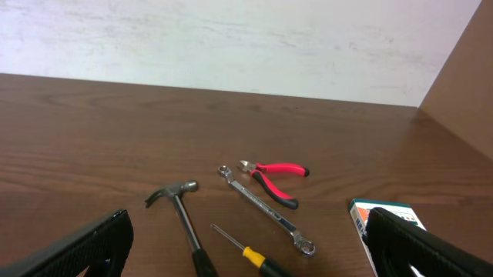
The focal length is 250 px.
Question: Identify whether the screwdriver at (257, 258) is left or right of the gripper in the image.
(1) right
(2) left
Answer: (1) right

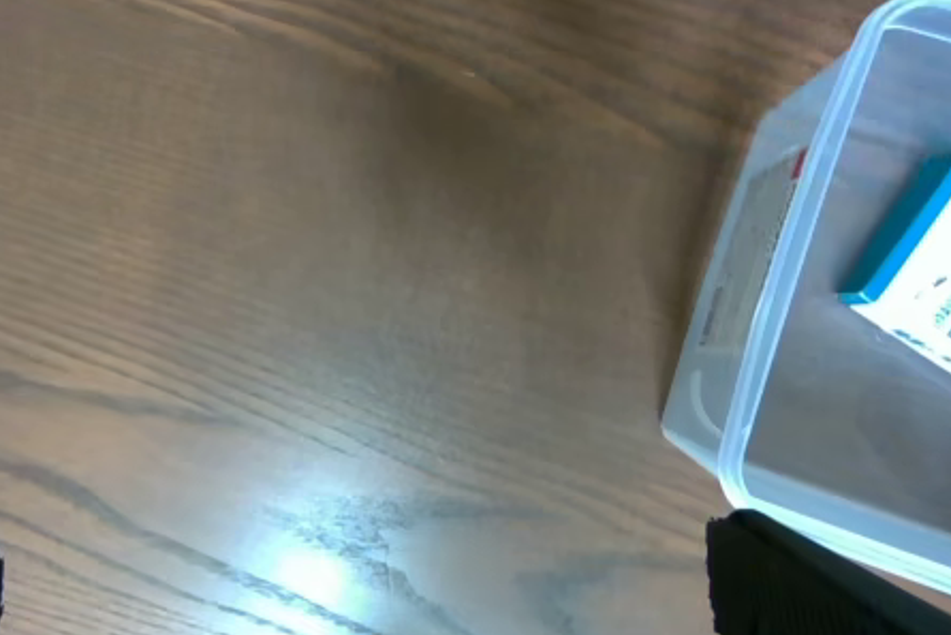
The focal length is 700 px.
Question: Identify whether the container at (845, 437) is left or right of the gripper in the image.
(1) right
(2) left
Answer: (1) right

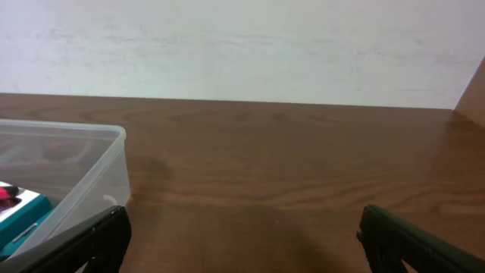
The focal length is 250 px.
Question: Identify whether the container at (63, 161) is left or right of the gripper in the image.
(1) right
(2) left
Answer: (2) left

